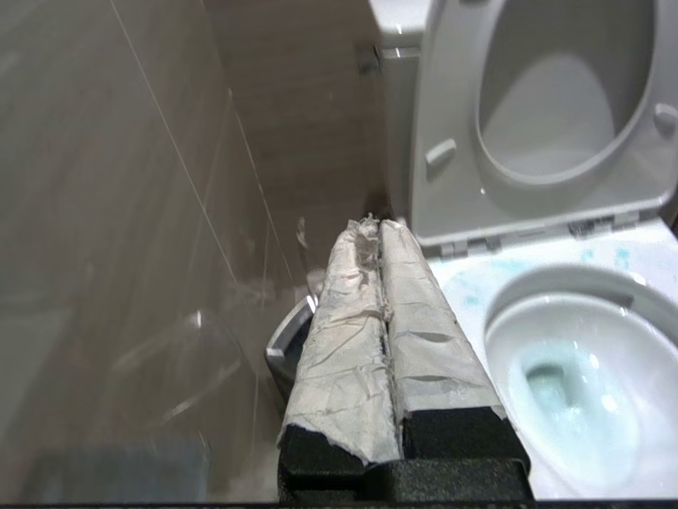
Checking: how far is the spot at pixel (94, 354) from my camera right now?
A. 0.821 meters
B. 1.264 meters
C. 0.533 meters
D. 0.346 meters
D
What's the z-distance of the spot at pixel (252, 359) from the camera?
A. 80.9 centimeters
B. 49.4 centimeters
A
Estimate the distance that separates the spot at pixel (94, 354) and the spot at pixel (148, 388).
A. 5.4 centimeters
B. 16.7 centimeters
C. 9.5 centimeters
C
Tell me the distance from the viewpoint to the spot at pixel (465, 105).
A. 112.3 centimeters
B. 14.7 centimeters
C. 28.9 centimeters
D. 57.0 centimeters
D
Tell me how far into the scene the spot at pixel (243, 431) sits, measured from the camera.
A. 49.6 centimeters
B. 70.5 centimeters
B
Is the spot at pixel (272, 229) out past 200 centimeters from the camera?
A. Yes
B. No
B
